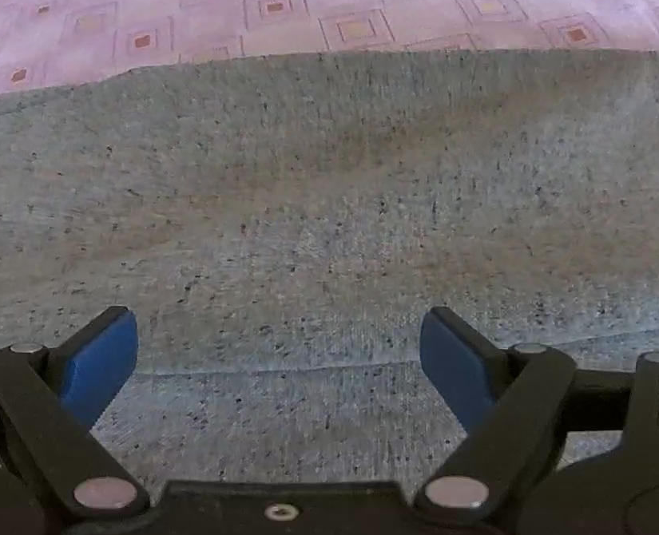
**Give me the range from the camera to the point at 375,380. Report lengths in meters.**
0.191 m

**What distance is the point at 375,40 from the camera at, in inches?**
11.8 in

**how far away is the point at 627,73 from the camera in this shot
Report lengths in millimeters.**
251 mm

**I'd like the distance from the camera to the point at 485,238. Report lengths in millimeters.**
203 mm

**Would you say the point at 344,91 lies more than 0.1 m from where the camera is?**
Yes

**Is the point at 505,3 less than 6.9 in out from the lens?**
No

